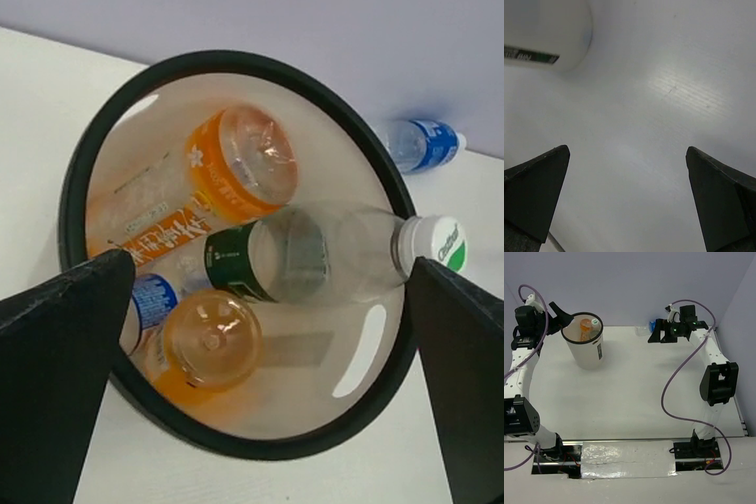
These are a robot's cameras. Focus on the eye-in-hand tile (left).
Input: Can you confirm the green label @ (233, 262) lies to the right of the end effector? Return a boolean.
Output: False
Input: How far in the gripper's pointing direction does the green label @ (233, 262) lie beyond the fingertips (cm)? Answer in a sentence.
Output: Moving straight along its axis, the tool tip reaches the level of the green label @ (233, 262) after 7.9cm.
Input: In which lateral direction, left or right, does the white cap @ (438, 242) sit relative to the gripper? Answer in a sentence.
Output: To center on the white cap @ (438, 242), the arm must translate right.
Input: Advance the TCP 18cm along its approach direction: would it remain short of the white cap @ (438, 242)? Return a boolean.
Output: False
